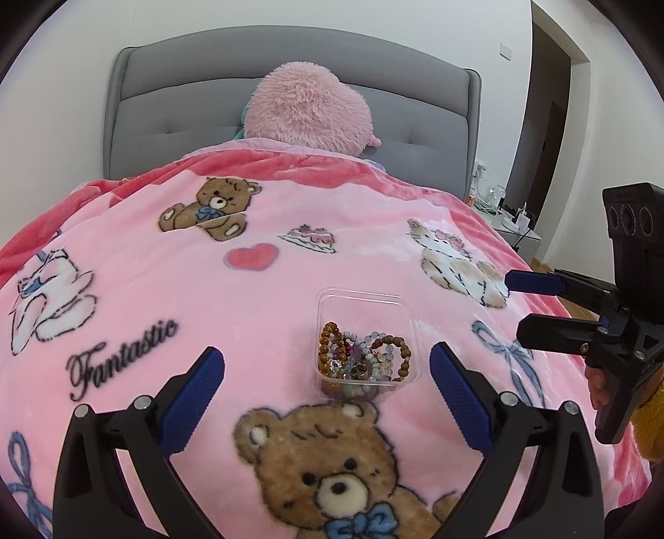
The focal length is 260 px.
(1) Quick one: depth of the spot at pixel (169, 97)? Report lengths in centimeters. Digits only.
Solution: 61.3
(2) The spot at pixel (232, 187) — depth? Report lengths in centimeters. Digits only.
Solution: 50.0
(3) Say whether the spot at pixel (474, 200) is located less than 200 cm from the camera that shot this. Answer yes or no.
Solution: Yes.
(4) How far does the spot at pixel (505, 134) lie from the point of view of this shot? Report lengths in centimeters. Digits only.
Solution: 97.9
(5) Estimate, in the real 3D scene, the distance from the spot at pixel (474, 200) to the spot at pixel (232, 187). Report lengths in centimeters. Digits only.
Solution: 105.2
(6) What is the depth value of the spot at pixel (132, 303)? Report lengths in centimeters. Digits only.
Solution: 24.9
